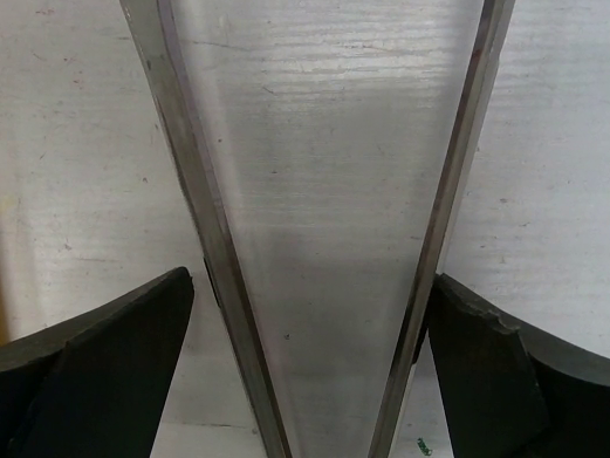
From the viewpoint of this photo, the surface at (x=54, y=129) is 0.152 meters away.
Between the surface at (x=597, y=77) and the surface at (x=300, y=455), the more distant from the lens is the surface at (x=300, y=455).
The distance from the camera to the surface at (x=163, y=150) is 0.149 meters.
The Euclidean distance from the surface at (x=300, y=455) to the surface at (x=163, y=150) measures 0.120 meters.
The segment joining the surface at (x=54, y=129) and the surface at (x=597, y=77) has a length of 0.168 meters.
